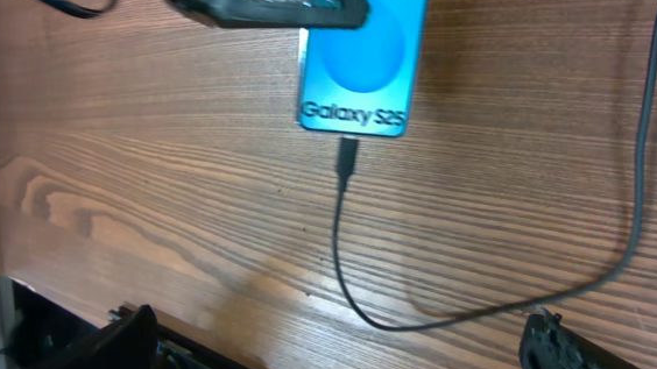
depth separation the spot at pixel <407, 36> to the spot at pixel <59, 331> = 65.6 inches
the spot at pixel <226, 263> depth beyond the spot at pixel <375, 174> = 4.1 inches
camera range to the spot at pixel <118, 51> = 17.9 inches
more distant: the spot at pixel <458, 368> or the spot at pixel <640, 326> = The spot at pixel <458, 368>
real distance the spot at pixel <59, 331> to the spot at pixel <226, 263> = 79.7 inches
